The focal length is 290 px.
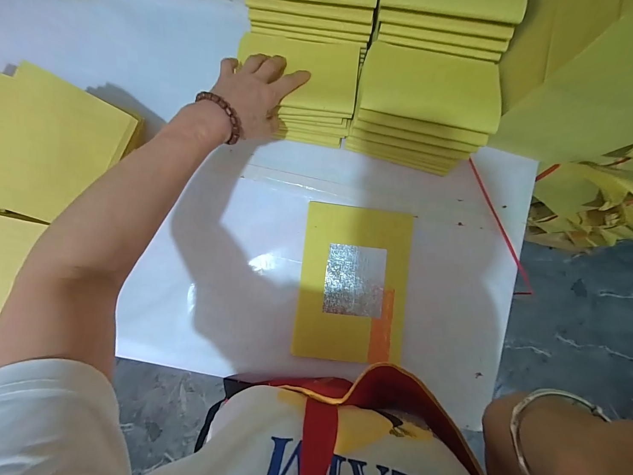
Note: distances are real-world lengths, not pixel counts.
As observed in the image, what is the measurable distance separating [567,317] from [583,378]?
0.29 meters

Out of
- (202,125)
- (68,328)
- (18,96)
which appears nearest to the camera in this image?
(68,328)

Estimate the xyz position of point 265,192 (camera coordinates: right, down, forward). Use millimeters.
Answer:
(-80, -71, 447)

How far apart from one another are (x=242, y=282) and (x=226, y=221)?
0.319 feet

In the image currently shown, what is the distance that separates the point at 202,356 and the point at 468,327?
16.12 inches

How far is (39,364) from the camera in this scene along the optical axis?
16.4 cm

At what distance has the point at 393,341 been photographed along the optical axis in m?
0.43

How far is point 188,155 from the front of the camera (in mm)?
278

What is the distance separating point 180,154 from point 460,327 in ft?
1.48

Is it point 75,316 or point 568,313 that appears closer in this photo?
point 75,316

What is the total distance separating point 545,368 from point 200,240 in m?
1.70

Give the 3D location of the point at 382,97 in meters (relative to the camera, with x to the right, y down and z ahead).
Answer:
(0.082, -0.174, 0.358)

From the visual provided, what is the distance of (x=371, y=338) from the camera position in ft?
1.41

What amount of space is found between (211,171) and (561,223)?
3.801ft

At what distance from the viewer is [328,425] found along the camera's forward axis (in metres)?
0.20

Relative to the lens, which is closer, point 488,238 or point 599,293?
point 488,238

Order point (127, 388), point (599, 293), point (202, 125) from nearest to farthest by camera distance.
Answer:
point (202, 125)
point (127, 388)
point (599, 293)

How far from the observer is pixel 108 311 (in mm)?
226

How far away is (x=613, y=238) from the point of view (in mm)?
1050

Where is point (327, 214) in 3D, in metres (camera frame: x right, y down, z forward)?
(0.016, -0.035, 0.433)

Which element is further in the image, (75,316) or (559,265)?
(559,265)

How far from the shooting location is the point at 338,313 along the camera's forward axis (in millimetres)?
433

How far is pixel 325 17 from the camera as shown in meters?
0.39
